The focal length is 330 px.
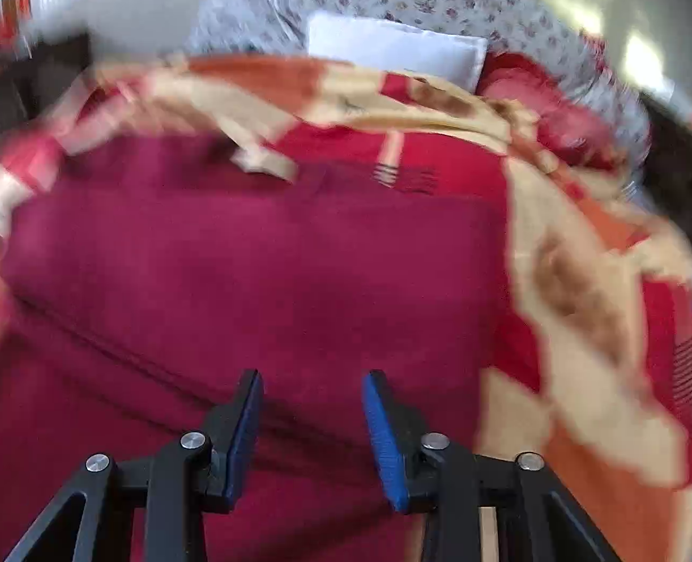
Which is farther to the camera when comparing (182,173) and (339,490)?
(182,173)

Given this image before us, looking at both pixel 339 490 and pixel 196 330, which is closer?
pixel 339 490

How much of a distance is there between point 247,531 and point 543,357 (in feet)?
0.609

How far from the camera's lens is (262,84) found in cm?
39.0

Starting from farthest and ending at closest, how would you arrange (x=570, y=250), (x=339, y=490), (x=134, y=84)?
1. (x=134, y=84)
2. (x=570, y=250)
3. (x=339, y=490)

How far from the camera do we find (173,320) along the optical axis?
0.161 meters

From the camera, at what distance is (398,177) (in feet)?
0.940

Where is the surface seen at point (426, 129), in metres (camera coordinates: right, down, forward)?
(0.098, -0.177, 0.349)

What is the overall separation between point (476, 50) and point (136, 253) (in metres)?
0.754

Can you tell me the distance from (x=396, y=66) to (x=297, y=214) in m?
0.554

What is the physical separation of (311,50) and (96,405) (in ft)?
2.578

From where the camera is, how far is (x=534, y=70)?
22.38 inches

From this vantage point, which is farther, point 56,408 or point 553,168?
point 553,168

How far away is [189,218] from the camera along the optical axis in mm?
196

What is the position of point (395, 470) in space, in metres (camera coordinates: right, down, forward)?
(0.013, 0.046, 0.070)

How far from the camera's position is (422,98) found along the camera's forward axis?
36.9cm

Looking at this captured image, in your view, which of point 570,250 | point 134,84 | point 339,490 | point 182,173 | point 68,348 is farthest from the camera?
point 134,84

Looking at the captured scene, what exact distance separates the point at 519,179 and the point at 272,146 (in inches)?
10.24

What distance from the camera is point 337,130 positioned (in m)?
0.357

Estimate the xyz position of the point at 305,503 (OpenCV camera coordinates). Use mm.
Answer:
(-15, 94, 115)

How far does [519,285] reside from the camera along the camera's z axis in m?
0.242

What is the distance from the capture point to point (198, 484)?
58 millimetres

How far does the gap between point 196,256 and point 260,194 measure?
68mm
